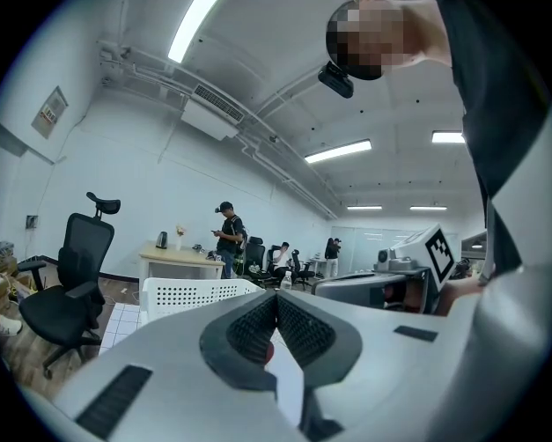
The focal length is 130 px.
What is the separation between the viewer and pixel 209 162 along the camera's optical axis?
2361 millimetres

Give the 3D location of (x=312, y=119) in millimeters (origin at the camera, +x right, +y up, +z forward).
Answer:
(745, 2102, 2316)

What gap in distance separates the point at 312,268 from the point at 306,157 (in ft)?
14.010

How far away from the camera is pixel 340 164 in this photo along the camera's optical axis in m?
3.556

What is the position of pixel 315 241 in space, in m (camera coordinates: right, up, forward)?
(1.657, -0.865, 5.397)

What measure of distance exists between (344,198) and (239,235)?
5180 mm

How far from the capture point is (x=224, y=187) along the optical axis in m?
2.631

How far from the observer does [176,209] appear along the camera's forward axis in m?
1.987

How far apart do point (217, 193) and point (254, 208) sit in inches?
38.93

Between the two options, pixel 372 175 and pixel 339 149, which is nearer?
pixel 339 149

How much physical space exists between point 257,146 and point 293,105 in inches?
42.56

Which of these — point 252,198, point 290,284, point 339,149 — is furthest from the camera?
point 252,198

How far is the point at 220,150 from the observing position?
2.508 metres

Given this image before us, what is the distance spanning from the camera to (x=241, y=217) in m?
2.945

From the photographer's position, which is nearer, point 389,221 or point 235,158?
point 235,158

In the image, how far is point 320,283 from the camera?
0.146 metres

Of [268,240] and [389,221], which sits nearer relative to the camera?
[268,240]

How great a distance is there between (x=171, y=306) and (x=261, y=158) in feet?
9.471

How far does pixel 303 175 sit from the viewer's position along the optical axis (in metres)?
4.135

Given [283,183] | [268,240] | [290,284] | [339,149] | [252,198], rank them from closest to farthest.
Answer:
[290,284], [339,149], [252,198], [268,240], [283,183]

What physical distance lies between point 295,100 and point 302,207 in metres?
3.260

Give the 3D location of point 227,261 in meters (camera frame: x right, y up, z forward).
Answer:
(-0.726, -0.615, 1.879)

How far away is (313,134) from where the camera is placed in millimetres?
2706
